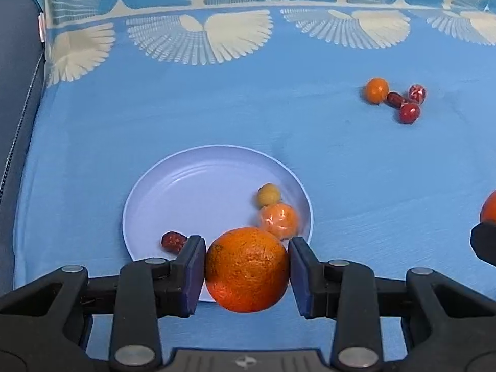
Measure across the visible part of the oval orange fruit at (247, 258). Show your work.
Real size ≈ 3.3 cm
Opposite edges: (247, 227), (247, 312)
Size in pixels = 312 - 227 = 85 px
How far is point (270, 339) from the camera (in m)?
0.32
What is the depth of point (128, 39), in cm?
66.7
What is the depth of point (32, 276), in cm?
33.8
